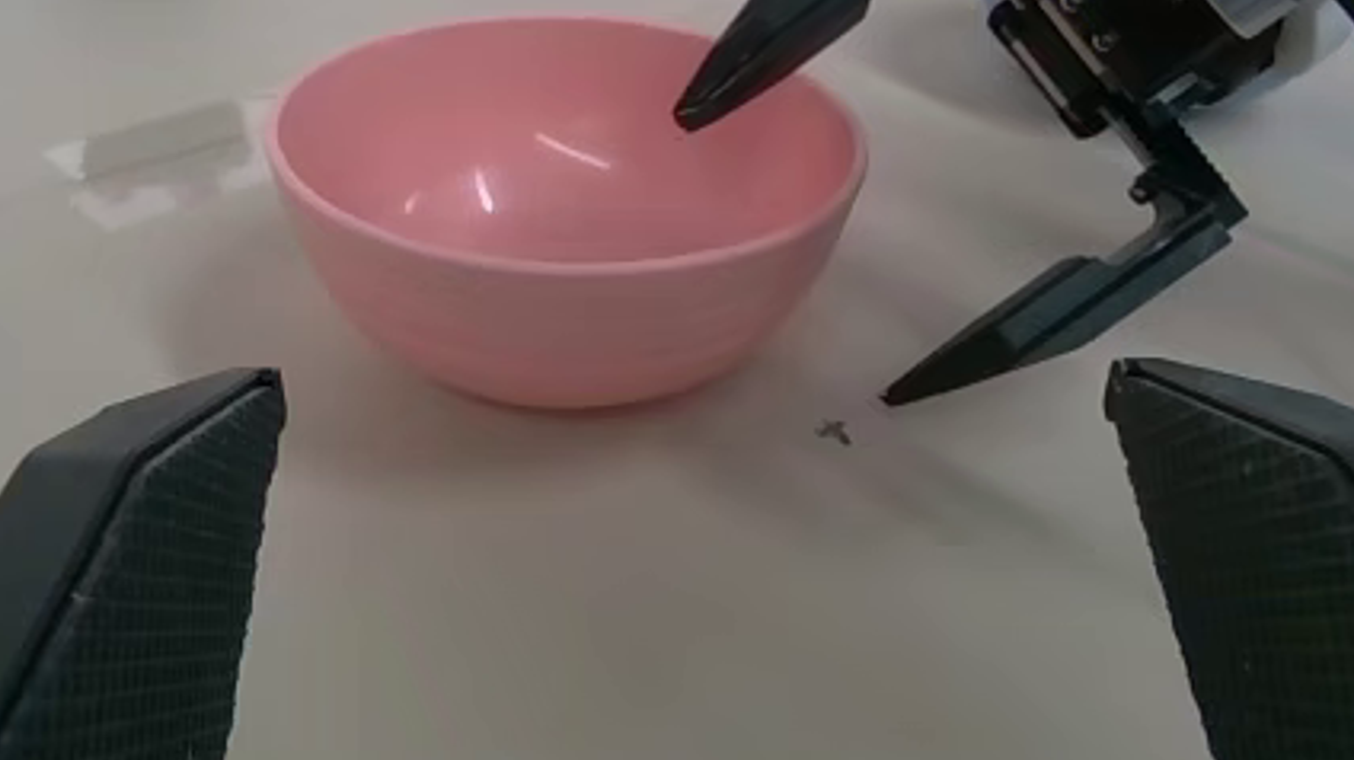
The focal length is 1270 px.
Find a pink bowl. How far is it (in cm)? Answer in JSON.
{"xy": [502, 202], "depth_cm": 33.7}
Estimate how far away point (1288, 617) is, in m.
0.078
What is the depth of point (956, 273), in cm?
33.4
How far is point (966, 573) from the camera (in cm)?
24.6
